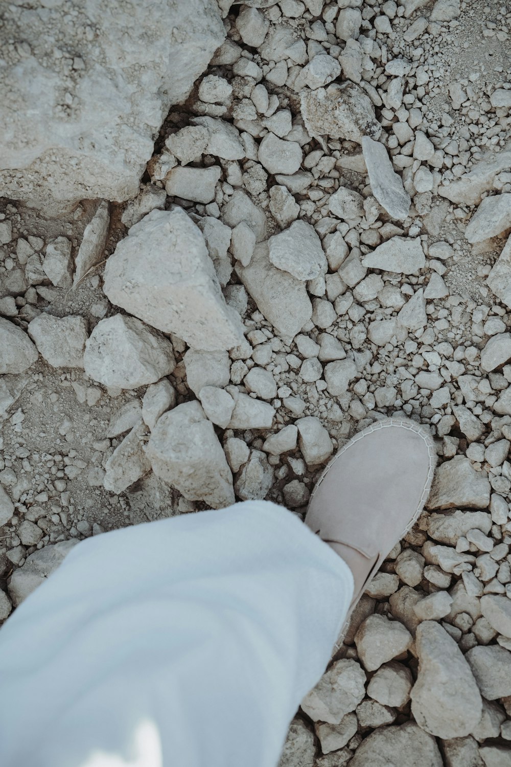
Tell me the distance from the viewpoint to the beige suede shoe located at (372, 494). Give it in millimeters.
744
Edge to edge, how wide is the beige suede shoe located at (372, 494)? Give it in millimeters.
105
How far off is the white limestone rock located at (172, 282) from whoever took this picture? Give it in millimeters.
654
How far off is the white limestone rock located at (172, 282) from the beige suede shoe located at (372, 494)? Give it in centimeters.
29.7
